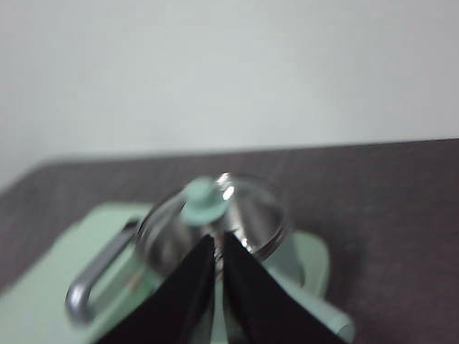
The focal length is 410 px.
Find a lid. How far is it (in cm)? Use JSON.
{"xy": [229, 202], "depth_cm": 40.9}
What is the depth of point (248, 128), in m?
0.834
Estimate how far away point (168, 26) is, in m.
0.781
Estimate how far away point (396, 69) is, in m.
0.660
